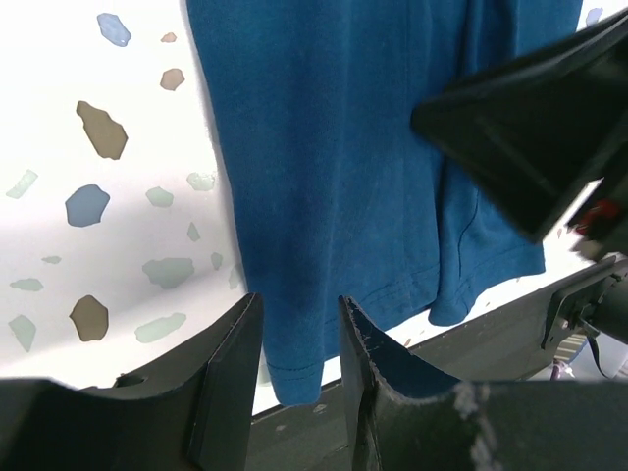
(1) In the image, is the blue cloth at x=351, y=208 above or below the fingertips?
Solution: The blue cloth at x=351, y=208 appears above the fingertips in the image.
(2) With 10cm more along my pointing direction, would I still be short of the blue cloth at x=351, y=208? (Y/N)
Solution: N.
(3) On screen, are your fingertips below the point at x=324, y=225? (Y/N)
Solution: Y.
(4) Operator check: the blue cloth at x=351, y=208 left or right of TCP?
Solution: Right, no doubt.
